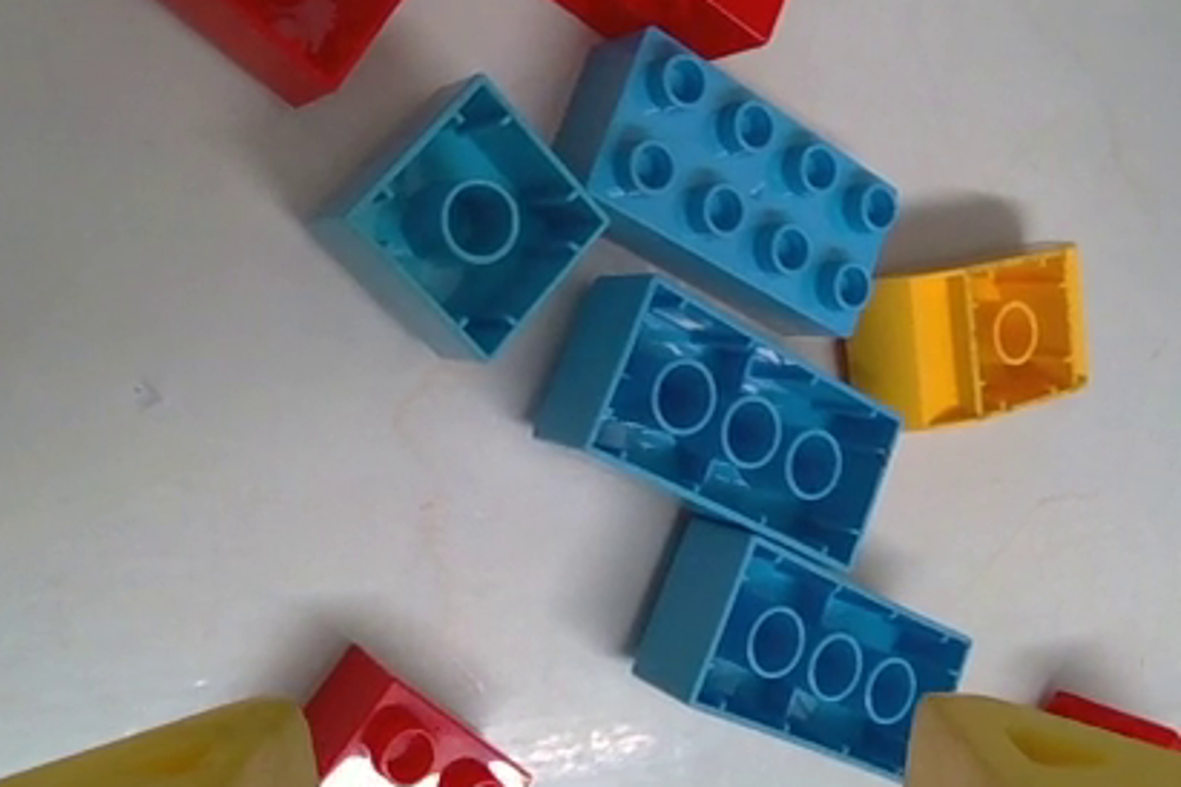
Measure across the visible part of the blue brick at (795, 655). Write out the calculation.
Real size: about 3.1 cm
Endpoints: (765, 731), (827, 577)
Size in pixels = sqrt((827 - 765)^2 + (731 - 577)^2) = 166 px
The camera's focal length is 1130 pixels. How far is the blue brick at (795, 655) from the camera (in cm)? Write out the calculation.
Depth = focal length * real size / size in pixels = 1130 * 3.1 / 166 = 21.1 cm
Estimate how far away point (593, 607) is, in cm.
20.9
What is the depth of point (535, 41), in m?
0.20
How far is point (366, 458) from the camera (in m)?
0.19
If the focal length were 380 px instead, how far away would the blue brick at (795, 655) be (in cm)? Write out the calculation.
Depth = focal length * real size / size in pixels = 380 * 3.1 / 166 = 7.1 cm
